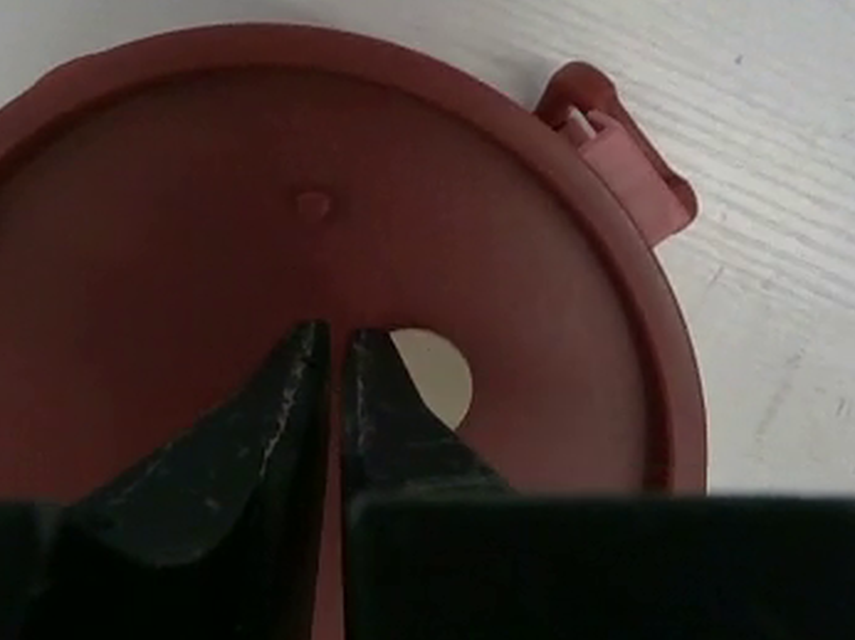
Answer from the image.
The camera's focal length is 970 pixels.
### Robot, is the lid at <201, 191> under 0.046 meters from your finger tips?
Yes.

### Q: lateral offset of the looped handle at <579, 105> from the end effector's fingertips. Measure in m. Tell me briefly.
Looks like 0.042 meters to the right.

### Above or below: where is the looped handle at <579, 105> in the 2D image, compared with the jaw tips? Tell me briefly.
In the 2D image, the looped handle at <579, 105> is above the jaw tips.

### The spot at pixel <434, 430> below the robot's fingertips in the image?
Yes.

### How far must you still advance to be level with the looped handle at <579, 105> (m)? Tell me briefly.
Still 0.046 meters.

